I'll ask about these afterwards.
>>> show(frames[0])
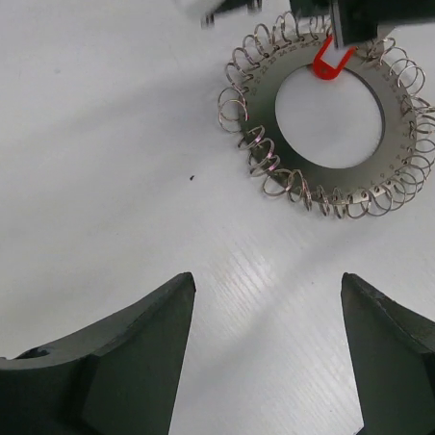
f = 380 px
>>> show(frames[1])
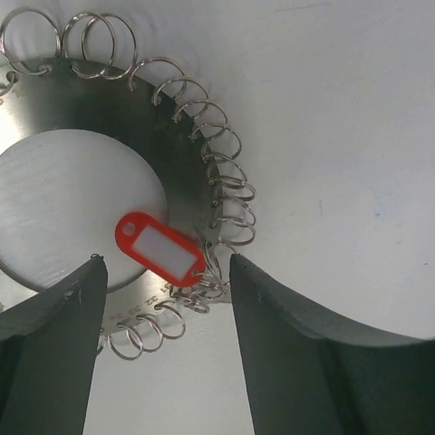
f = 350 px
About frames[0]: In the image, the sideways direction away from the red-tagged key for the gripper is left.
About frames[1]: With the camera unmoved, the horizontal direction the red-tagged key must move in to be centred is right.
